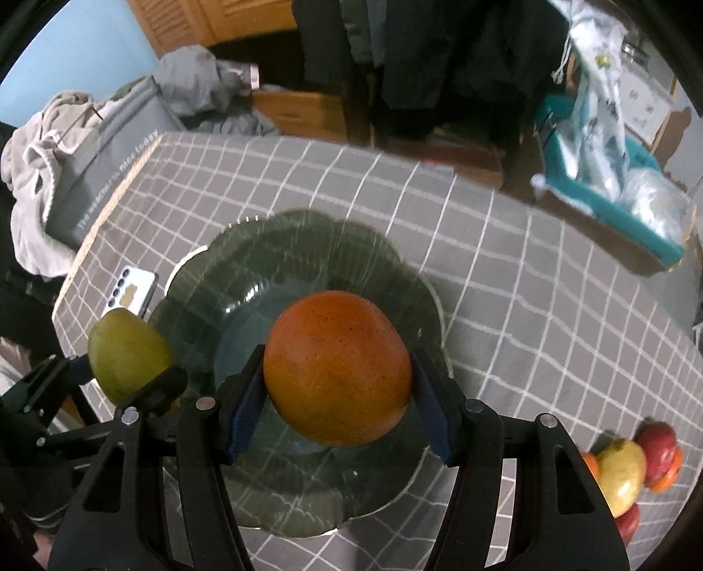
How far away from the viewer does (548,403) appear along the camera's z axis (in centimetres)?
15.2

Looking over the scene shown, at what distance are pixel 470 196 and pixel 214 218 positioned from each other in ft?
0.92

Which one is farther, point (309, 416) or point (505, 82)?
point (505, 82)

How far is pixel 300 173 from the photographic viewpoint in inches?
10.71

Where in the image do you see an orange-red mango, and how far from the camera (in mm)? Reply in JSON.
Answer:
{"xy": [338, 366], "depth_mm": 85}

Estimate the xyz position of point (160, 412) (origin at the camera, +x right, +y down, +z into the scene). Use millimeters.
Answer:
(-96, 68, 109)

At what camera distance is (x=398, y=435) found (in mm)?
167

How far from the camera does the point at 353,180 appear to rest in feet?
0.84

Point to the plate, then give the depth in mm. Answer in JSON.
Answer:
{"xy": [307, 245], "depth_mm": 221}

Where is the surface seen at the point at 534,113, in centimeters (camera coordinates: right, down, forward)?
(35.8, -31.5, 32.5)

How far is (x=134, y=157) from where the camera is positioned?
0.35 m

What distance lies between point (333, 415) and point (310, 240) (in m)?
0.16

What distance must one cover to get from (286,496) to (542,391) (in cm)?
21.9

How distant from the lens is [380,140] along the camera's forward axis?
71.2 cm

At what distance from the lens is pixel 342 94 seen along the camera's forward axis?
56.1 cm

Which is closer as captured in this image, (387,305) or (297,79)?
(387,305)

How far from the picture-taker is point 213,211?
296mm

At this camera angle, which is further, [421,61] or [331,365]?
[421,61]

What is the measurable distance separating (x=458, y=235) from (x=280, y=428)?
22.1 centimetres
